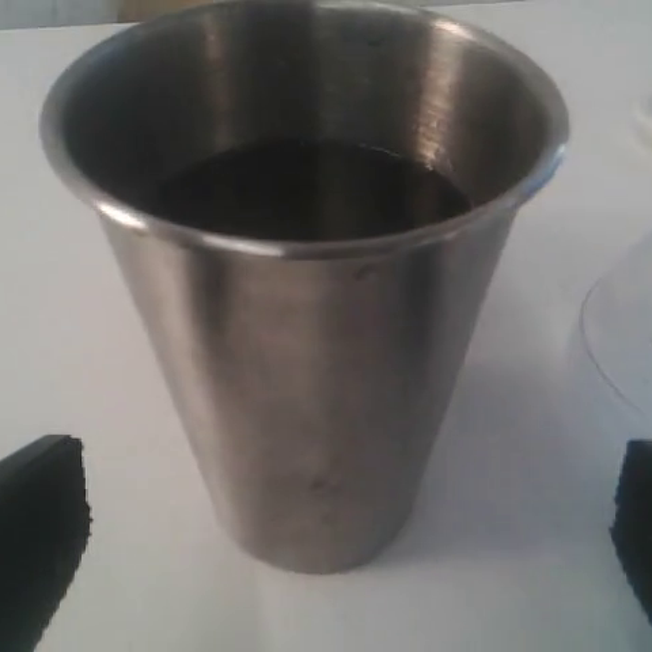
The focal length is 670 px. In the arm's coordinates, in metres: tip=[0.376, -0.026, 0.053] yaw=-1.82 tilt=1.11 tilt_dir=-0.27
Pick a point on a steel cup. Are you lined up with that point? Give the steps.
Steel cup: at (317, 338)
Spot straight below the gripper: (334, 607)
Error right in the image ~ -0.008 m
Error up in the image ~ 0.005 m
Image right, in the arm's axes = (cos(yaw), sin(yaw)) = (cos(-1.82), sin(-1.82)) = (-0.247, -0.969)
Image up, in the arm's axes = (-sin(yaw), cos(yaw)) = (0.969, -0.247)
Move = error right * image right + error up * image up = -0.008 * (-0.247, -0.969) + 0.005 * (0.969, -0.247) = (0.007, 0.007) m
Target = tip + move = (0.376, -0.026) + (0.007, 0.007) = (0.383, -0.019) m
Distance to move = sqrt(0.007**2 + 0.007**2) = 0.010 m
Lined up (within 0.02 m)? 0.010 < 0.02, so yes
